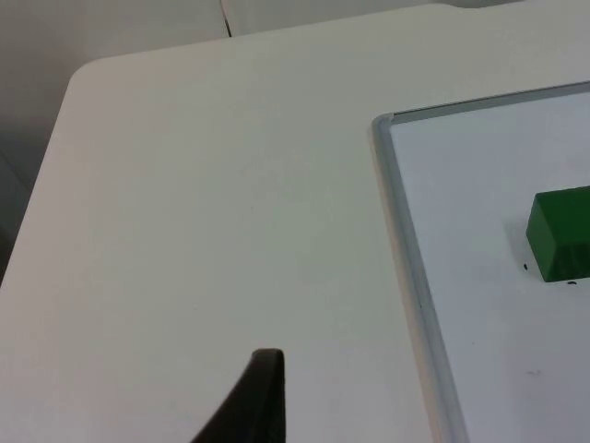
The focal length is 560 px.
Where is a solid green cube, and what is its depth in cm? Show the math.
Pixel: (558, 230)
Edge pixels: (558, 191), (558, 281)
Span in pixels = 281 - 191 = 90 px
Physical span: about 6.7 cm
Depth = focal length * physical span / span in pixels = 560 * 6.7 / 90 = 41.7 cm
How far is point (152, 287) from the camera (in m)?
0.487
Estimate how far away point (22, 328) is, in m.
0.478
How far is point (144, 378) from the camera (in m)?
0.431
